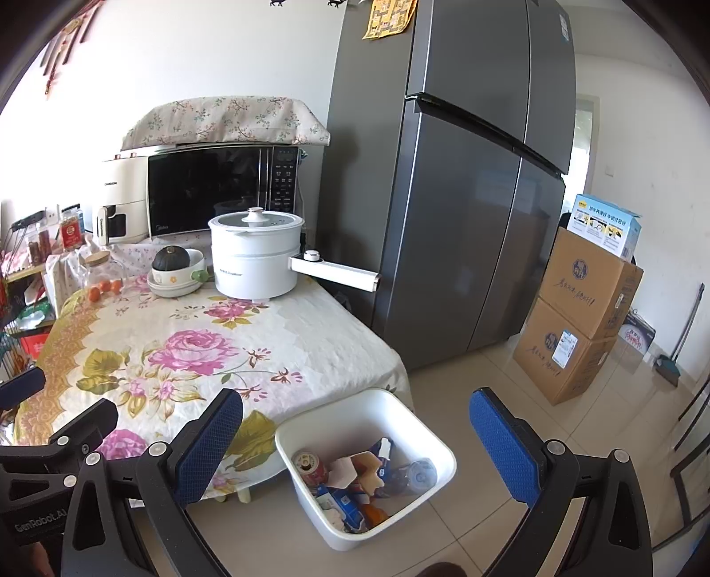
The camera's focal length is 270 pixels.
Q: What is the distance between the red can at (309, 466) and the grey fridge at (466, 187), measured point to point?
(A) 37.4cm (B) 136.3cm (C) 71.4cm
A: (C) 71.4cm
Q: The red can at (309, 466) — depth?
(A) 28.0cm (B) 41.9cm
A: (B) 41.9cm
Q: Who is nearer to the camera, the grey fridge at (466, 187) or the point at (529, 280)?
(A) the point at (529, 280) (B) the grey fridge at (466, 187)
A: (B) the grey fridge at (466, 187)
Q: How far is the point at (144, 164) from me, looking through this camera?
(A) 103.9cm (B) 56.3cm (C) 192.0cm
A: (B) 56.3cm
Q: Checking: how far is the point at (451, 123) from my camera right now?
(A) 71.4cm (B) 147.8cm (C) 102.7cm (D) 49.6cm
A: (D) 49.6cm
Q: How far from the camera would you say the point at (274, 92) is?
(A) 74.7cm (B) 46.3cm (C) 28.7cm
A: (A) 74.7cm
Q: What is the Euclidean distance between the point at (479, 505) and the point at (269, 90)?
(A) 251.1cm (B) 85.6cm (C) 430.0cm (D) 146.6cm
A: (D) 146.6cm
